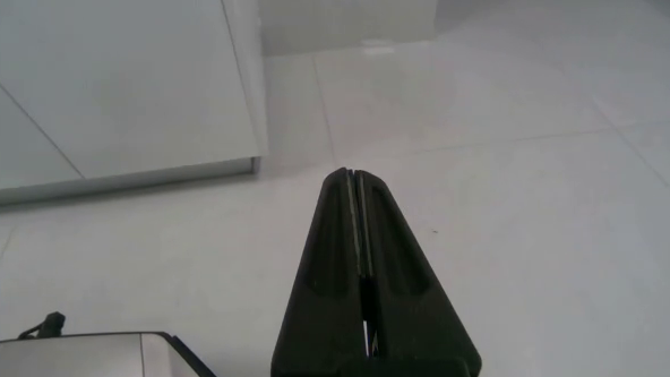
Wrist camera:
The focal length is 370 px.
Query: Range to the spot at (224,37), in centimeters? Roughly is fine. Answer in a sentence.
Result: The range from the camera to the spot at (224,37) is 61 centimeters.
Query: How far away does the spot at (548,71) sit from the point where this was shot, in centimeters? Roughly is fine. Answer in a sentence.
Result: The depth of the spot at (548,71) is 111 centimeters.
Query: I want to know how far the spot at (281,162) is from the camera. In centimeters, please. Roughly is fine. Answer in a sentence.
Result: From the lens, the spot at (281,162) is about 91 centimeters away.
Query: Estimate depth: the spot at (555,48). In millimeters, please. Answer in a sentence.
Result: Looking through the camera, the spot at (555,48) is about 1181 millimeters away.
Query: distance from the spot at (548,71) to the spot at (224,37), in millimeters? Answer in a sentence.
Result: The spot at (224,37) lies at a distance from the spot at (548,71) of about 974 millimeters.
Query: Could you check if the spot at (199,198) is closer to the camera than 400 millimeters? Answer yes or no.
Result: No.
